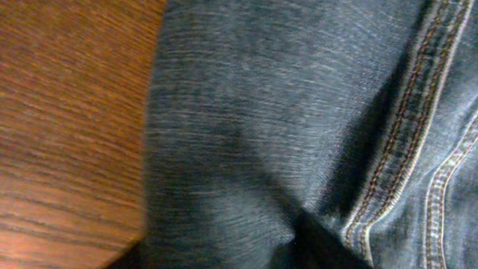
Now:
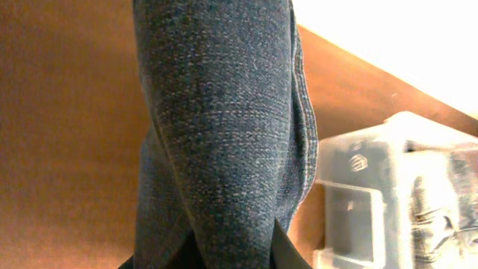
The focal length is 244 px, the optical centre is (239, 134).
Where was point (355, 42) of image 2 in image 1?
out of view
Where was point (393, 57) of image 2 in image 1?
out of view
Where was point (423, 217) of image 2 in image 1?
out of view
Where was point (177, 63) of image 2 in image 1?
moved
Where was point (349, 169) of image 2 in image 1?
out of view
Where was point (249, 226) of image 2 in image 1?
moved
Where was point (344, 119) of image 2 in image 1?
out of view
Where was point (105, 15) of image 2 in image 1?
out of view
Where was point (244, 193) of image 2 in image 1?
moved
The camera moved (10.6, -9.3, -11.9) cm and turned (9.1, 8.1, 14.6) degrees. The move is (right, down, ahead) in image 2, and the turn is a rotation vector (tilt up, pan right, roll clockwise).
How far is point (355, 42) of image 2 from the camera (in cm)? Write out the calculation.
In image 1: out of view, so can't triangulate
Depth: about 47.1 cm
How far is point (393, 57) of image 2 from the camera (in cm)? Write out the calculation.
In image 1: out of view, so can't triangulate
Depth: about 51.6 cm
